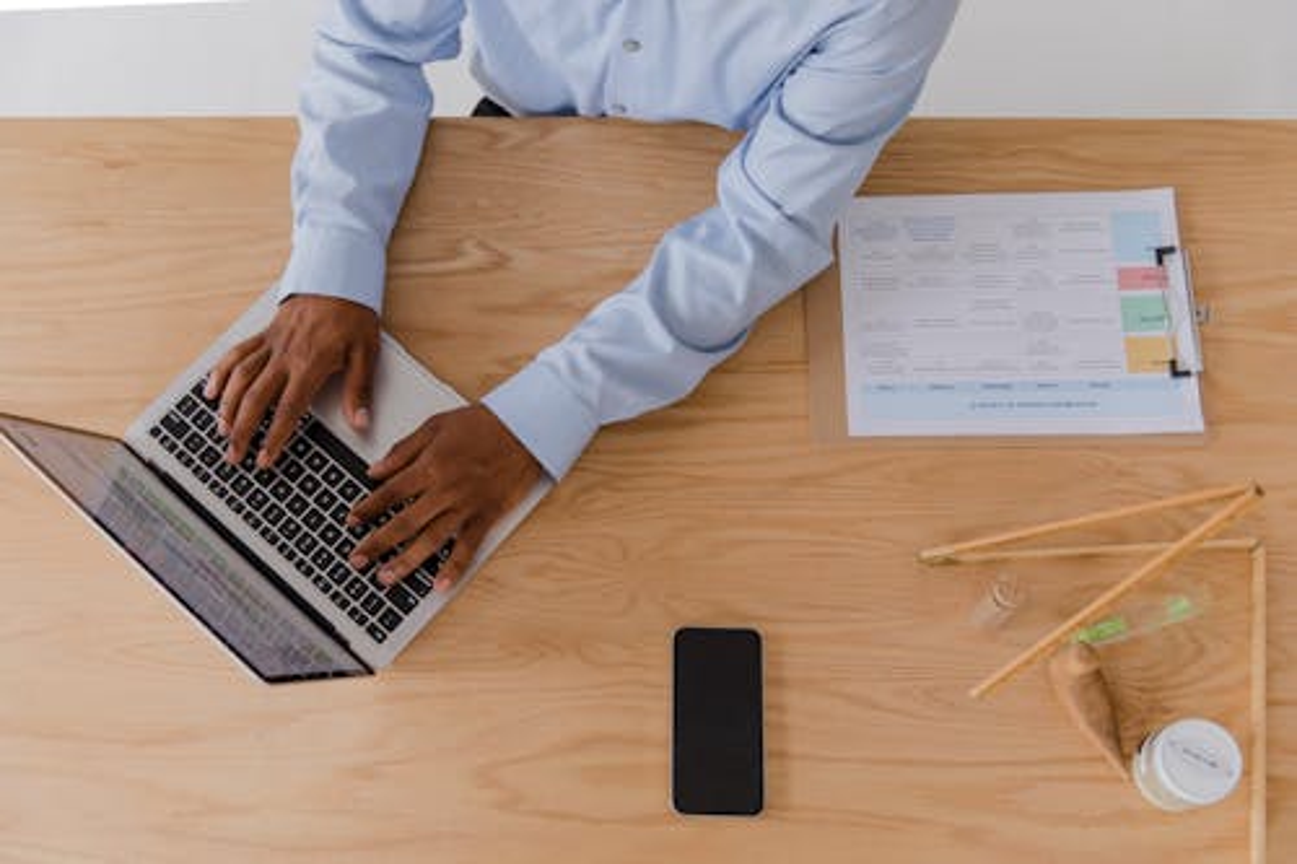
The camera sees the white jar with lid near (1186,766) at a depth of 1.25 metres.
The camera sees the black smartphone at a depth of 1.29 metres.
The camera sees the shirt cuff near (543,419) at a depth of 1.33 metres.
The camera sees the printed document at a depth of 1.40 metres.
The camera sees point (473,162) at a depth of 1.44 metres.
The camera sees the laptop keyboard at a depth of 1.32 metres.
